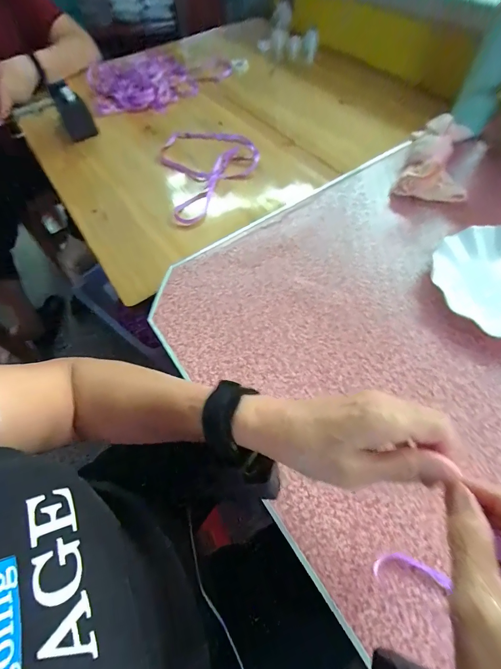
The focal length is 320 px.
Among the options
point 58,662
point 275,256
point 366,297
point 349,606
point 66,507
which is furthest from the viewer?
point 275,256

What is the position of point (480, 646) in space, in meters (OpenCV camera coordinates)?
(0.108, 0.146, 0.148)

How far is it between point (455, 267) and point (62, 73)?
107.9 cm

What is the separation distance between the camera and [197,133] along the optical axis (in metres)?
0.697

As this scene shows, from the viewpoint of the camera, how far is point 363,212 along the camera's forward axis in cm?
50.8

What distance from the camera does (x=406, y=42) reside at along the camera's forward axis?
892mm

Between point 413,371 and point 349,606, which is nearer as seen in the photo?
point 349,606

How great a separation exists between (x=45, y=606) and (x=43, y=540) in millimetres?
31

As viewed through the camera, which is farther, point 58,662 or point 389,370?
point 389,370

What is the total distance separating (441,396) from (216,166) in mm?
543

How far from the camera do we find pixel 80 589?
0.598 feet

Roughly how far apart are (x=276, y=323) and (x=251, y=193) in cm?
48.5

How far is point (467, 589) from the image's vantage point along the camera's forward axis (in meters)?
0.163

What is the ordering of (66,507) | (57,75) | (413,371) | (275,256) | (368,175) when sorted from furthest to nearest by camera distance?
(57,75) → (368,175) → (275,256) → (413,371) → (66,507)

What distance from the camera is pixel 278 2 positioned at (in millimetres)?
770

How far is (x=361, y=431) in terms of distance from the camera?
20.6cm

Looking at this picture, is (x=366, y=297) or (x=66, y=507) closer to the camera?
(x=66, y=507)

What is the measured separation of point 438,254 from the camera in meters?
0.433

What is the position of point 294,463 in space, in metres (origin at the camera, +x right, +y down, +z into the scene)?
(0.031, 0.090, 0.221)

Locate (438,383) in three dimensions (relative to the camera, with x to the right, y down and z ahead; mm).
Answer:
(214, 56, 363)

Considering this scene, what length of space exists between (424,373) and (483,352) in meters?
0.074

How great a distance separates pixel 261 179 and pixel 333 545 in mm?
735

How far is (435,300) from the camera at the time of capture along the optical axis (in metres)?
0.408
